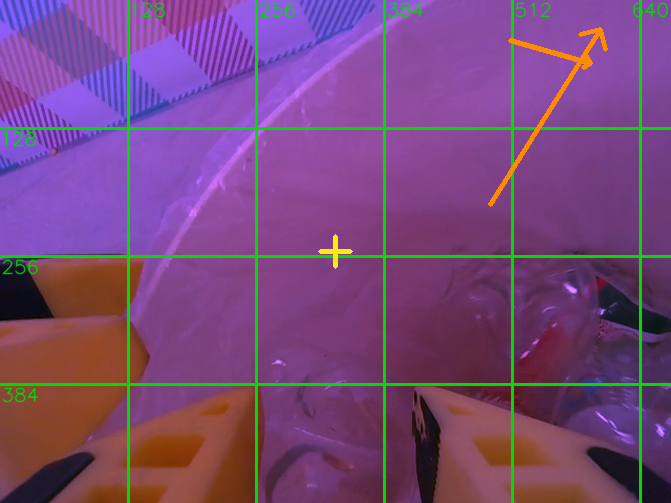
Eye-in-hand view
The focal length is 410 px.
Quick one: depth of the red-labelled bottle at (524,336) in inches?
8.5 in.
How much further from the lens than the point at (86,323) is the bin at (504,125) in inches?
Roughly 2.1 in farther from the camera.
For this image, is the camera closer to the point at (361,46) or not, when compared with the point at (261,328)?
Yes.
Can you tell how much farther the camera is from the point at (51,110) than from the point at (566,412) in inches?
About 17.7 in.
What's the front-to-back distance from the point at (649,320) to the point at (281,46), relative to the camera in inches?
The point at (281,46) is 14.6 in farther back.
